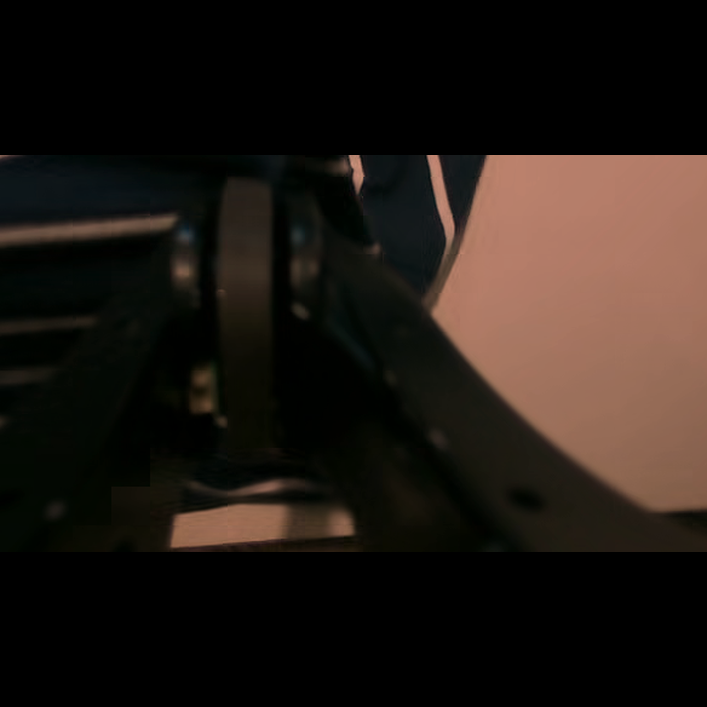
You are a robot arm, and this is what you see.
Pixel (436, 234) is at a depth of 21cm.
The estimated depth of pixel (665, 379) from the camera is 21cm.
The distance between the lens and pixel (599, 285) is 21cm.
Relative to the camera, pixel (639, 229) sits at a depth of 21cm.
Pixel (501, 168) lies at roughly 21cm from the camera.
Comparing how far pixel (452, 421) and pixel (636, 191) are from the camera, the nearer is pixel (452, 421).
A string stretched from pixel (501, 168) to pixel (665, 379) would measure 8cm.
